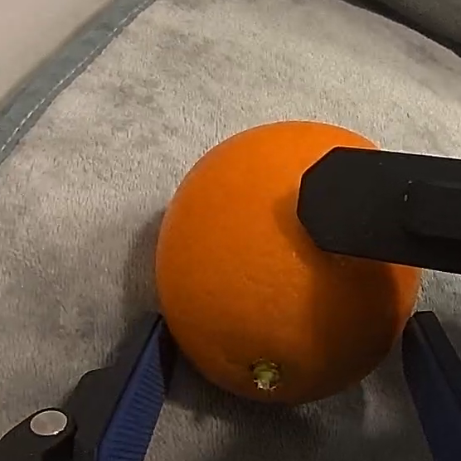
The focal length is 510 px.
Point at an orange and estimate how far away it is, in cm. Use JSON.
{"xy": [279, 319], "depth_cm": 9.5}
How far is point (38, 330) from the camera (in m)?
0.107
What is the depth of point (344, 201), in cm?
9.0
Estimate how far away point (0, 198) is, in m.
0.125
